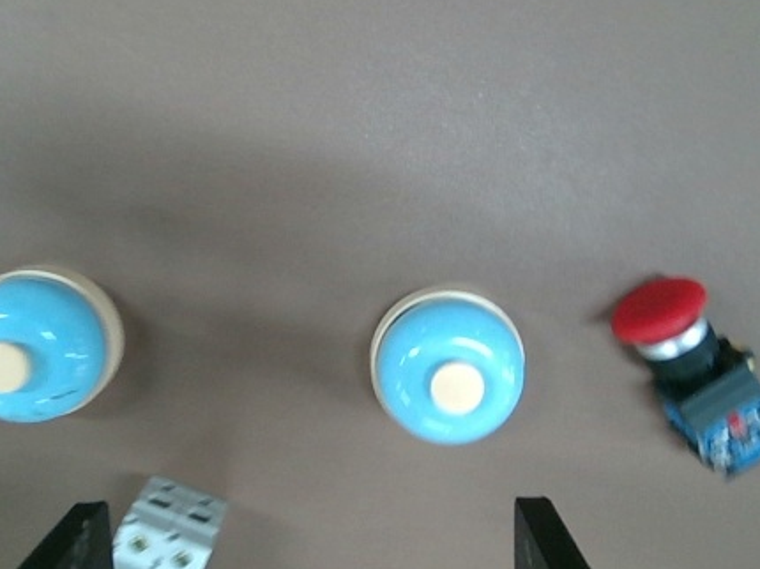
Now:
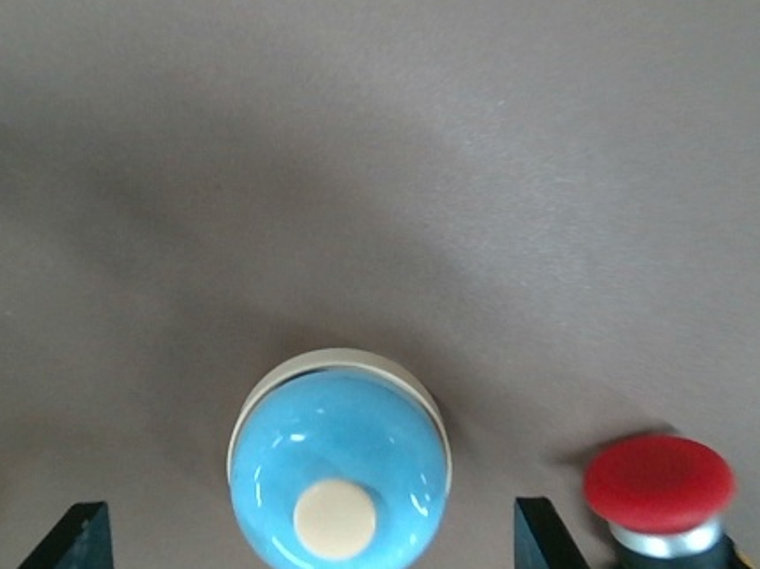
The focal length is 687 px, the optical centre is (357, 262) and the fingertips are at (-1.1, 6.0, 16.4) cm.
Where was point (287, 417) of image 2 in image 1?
[406, 340]
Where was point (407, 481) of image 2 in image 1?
[495, 356]
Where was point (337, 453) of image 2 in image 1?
[445, 350]
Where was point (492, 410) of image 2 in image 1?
[537, 299]
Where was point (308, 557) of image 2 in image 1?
[448, 418]
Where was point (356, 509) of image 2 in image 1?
[469, 378]
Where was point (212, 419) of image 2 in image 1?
[354, 361]
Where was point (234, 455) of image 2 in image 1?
[378, 377]
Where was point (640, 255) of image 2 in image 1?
[604, 166]
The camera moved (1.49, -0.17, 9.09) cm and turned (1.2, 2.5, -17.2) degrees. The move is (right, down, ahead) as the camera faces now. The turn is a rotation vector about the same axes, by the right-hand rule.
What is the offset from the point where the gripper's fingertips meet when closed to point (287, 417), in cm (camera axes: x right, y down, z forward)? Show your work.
Match in image 1: (406, 340)
Lens distortion: small
Without the rotation = (406, 340) rotated by (-1.2, -2.5, 17.2) degrees = (349, 361)
Shift in x = 349 - 287 = 62 px
Pixels from centre = 349 - 357 = -8 px
Depth = (focal length × move right - pixels from centre × move ahead) / shift = (687 × 1.49 - (-8) × 9.09) / 62 = (1023.63 - (-72.72)) / 62 = 1096.35 / 62 = 17.7 cm
Right of the camera = (x - centre x) × depth / focal length = (287 - 357) × 17.7 / 687 = -1.8 cm
Down from the camera = (y - centre y) × depth / focal length = (417 - 262) × 17.7 / 687 = 4.0 cm
From the fingertips = (right, down, depth) - fingertips = (-1.8, 4.0, 17.7) - (-1.1, 6.0, 16.4) = (-0.7, -2.0, 1.3) cm
Would closing now pinch that exact spot? no
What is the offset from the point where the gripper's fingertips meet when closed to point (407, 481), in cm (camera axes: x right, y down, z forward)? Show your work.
Match in image 1: (495, 356)
Lens distortion: small
Without the rotation = (495, 356) rotated by (-1.2, -2.5, 17.2) degrees = (429, 402)
Shift in y = 402 - 481 = -79 px
Pixels from centre = 402 - 262 = 140 px
Depth = (focal length × move down - pixels from centre × move ahead) / shift = (687 × (-0.17) - 140 × 9.09) / (-79) = (-116.79 - 1272.6) / (-79) = -1389.39 / (-79) = 17.6 cm
Right of the camera = (x - centre x) × depth / focal length = (407 - 357) × 17.6 / 687 = 1.3 cm
Down from the camera = (y - centre y) × depth / focal length = (481 - 262) × 17.6 / 687 = 5.6 cm
From the fingertips = (right, down, depth) - fingertips = (1.3, 5.6, 17.6) - (-1.1, 6.0, 16.4) = (2.4, -0.4, 1.2) cm
Would closing now pinch that exact spot? maybe
